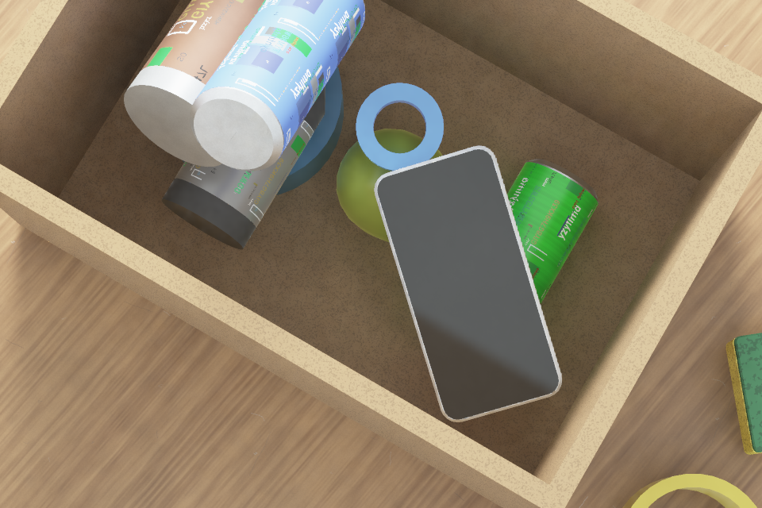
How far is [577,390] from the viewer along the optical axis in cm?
122.3

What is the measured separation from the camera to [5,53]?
1261 millimetres

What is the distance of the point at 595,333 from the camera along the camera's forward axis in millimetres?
1229

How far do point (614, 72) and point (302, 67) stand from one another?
210 mm

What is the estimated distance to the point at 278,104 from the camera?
38.93 inches

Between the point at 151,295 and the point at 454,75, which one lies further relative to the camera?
the point at 454,75

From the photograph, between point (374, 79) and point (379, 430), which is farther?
point (374, 79)

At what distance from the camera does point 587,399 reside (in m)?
1.094

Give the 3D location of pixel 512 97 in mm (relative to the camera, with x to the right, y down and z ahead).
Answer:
(86, -103, 1252)

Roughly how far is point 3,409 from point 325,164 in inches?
10.23

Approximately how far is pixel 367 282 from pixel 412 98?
0.143 m

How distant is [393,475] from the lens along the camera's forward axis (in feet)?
3.998

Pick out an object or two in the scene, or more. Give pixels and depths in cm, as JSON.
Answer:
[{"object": "can", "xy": [272, 79], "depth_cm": 99.4}]

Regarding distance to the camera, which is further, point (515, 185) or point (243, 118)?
point (515, 185)

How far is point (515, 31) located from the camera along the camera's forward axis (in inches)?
45.56

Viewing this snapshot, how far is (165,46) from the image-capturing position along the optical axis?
1.087 m

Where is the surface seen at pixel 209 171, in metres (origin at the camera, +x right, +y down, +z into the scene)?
(-0.102, -0.049, 1.138)

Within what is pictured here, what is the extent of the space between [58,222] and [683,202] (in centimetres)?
43.0
